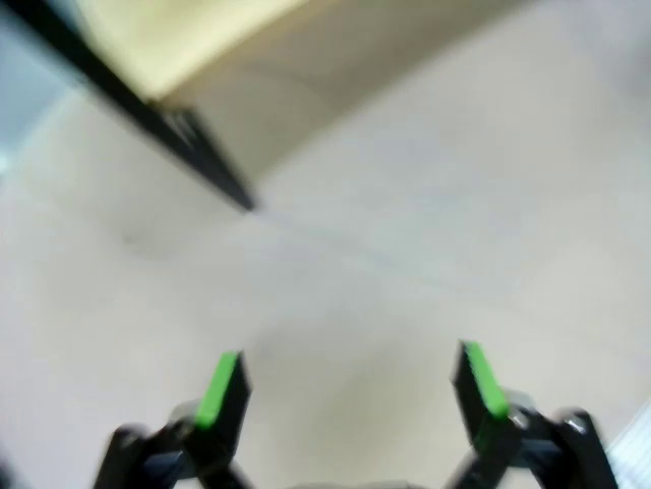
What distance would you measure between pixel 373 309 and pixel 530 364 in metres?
0.145

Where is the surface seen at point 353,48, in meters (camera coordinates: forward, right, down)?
(0.288, 0.018, -0.191)

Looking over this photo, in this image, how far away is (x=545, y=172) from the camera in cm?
28.0

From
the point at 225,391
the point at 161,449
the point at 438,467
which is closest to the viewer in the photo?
the point at 161,449

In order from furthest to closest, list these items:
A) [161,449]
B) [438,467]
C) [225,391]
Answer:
1. [438,467]
2. [225,391]
3. [161,449]

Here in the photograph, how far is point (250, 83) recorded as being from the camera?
28.6 cm

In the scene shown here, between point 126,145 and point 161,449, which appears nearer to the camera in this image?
point 161,449

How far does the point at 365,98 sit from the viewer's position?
0.284 metres

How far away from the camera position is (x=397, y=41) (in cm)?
28.8

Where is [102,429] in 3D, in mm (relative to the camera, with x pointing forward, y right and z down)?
(266, -211, 151)

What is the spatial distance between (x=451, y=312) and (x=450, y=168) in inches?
4.52

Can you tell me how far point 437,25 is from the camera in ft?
0.950

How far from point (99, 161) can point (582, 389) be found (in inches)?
19.51

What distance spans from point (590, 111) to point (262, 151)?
32.3 centimetres

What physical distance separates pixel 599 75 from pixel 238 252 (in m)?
0.413

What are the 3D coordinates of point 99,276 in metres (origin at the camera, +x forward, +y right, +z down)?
(0.277, -0.205, 0.011)

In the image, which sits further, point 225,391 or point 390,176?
point 390,176

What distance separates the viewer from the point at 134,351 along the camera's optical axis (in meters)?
0.272

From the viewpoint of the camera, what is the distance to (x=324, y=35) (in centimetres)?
29.0

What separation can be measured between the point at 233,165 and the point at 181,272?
0.095 metres

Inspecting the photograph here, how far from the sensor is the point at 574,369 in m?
0.271

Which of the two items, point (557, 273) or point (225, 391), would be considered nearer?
point (225, 391)

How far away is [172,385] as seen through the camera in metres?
0.270
